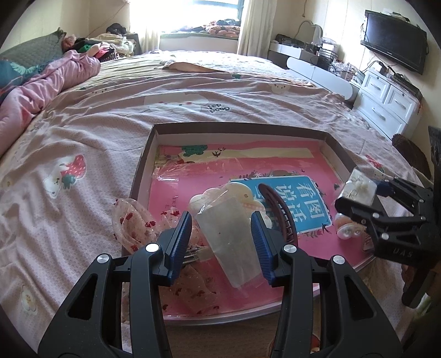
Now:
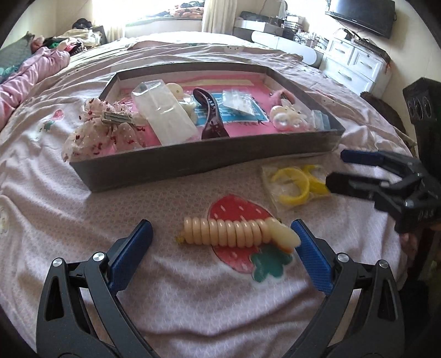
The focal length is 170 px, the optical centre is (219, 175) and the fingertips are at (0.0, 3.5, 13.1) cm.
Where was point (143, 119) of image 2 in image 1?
[208, 250]
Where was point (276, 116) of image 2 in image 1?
[343, 227]
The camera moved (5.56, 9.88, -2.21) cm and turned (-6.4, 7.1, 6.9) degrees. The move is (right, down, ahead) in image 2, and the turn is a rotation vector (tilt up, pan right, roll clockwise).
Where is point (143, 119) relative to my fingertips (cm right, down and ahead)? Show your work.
In image 1: (208, 250)
Lens distortion: too large to triangulate
Depth ≈ 14.3 cm
Right of the camera ≈ -7.2 cm
Down from the camera ≈ -5.3 cm
Offset = (right, down, depth) − fingertips = (-7.2, -5.3, 14.3) − (0.0, 3.5, 13.1) = (-7.2, -8.8, 1.2) cm
If I closed now, would that point be between the fingertips? no
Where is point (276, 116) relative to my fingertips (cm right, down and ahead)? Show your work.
In image 1: (343, 227)
Lens distortion: too large to triangulate
Depth ≈ 19.3 cm
Right of the camera ≈ 7.0 cm
Down from the camera ≈ -7.3 cm
Offset = (right, down, depth) − fingertips = (7.0, -7.3, 19.3) − (0.0, 3.5, 13.1) = (7.0, -10.8, 6.2) cm
If I closed now, would that point be between the fingertips? no
